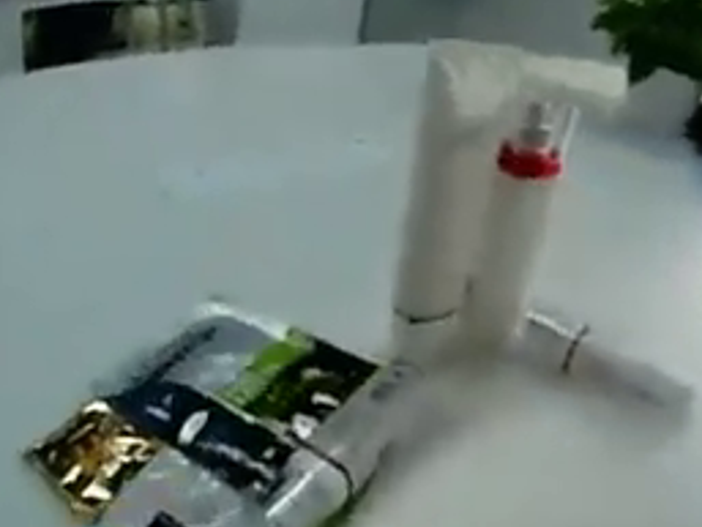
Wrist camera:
**Not the pixel distance, the real one: how far is pixel <493, 105> from pixel <88, 471>? Answer in a sentence.**
The actual distance between pixel <493, 105> and pixel <88, 471> is close to 26.9 centimetres.

**Not the pixel distance, the real one: how far is pixel <132, 121> from pixel <148, 34>? Answer in a sentence.**
The actual distance between pixel <132, 121> and pixel <148, 34> is close to 273.0 centimetres.

**Not the pixel distance, the real one: how far is pixel <659, 397> from pixel <105, 45>? Answer in a sentence.**
The actual distance between pixel <659, 397> and pixel <105, 45> is close to 323.1 centimetres.

**camera to pixel <566, 12> distance pls
Answer in a sentence.**
From the lens, pixel <566, 12> is about 243.7 centimetres away.

**Which would the camera see as farther away: pixel <105, 45> or pixel <132, 121>? Answer in a sentence.**
Between pixel <105, 45> and pixel <132, 121>, the greater distance from the camera belongs to pixel <105, 45>.

**how far away is pixel <659, 397> from the camera in this shot
Answer in a sentence.**
From where the picture was taken, pixel <659, 397> is about 30.1 centimetres away.

**Tell me the distance from the viewpoint to pixel <88, 471>. Answer in a sentence.**
The image puts pixel <88, 471> at a depth of 25.1 centimetres.

**please estimate depth for pixel <148, 34>
Answer in a sentence.**
The z-distance from the camera to pixel <148, 34> is 298.0 centimetres.

